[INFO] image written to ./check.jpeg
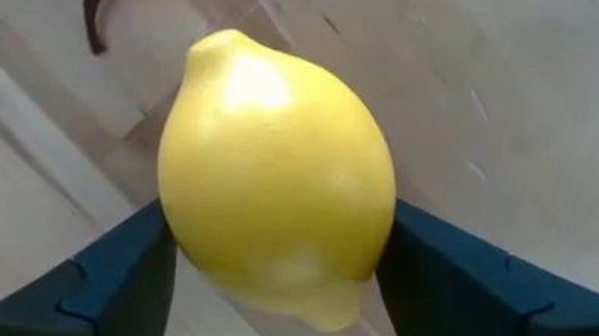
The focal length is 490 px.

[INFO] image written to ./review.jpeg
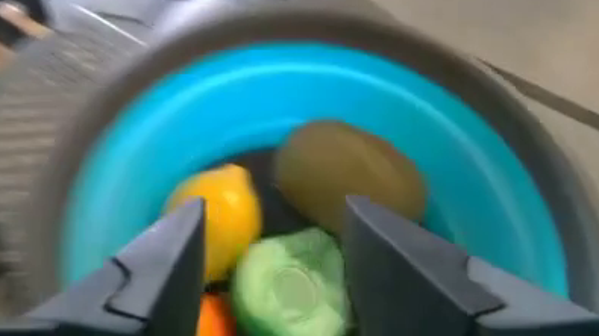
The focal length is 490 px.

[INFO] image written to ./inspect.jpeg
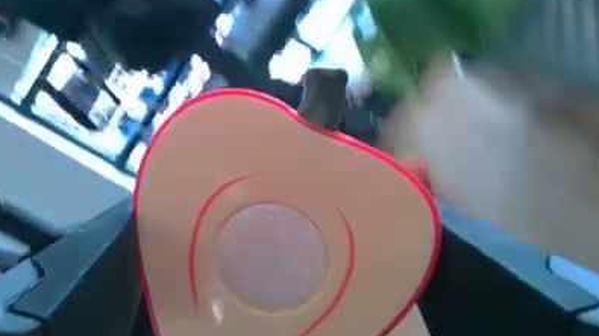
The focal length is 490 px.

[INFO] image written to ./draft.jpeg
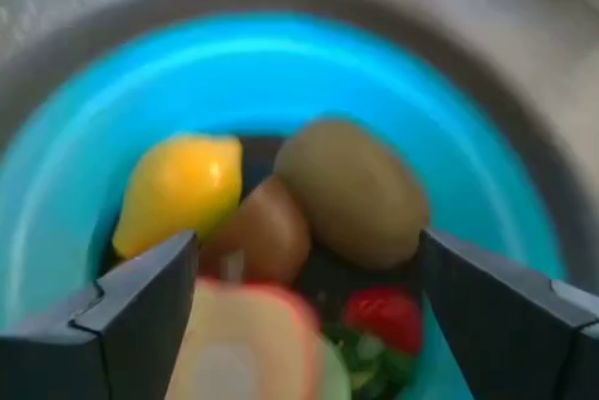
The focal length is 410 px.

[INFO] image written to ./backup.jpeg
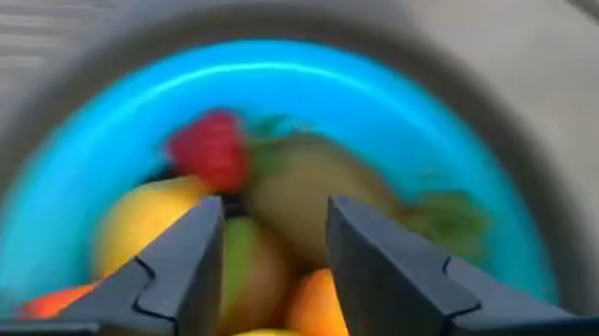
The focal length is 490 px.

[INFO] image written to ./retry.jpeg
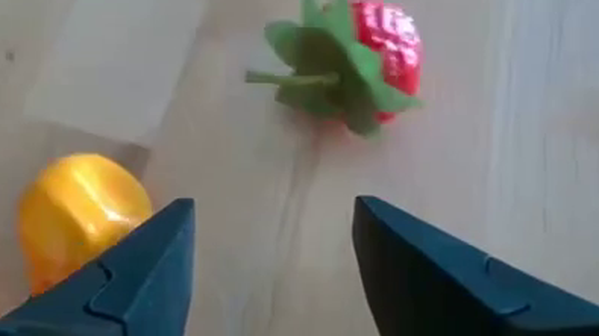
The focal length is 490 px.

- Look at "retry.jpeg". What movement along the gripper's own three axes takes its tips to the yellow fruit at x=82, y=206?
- 4.4cm to the left; 0.2cm up; 0.2cm back.
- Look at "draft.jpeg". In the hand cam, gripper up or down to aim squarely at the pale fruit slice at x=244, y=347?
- Down.
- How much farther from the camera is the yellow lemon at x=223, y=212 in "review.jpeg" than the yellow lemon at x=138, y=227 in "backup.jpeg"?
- 3.6cm.
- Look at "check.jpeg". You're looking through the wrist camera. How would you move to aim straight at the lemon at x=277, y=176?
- 0.3cm to the left; 2.0cm up.
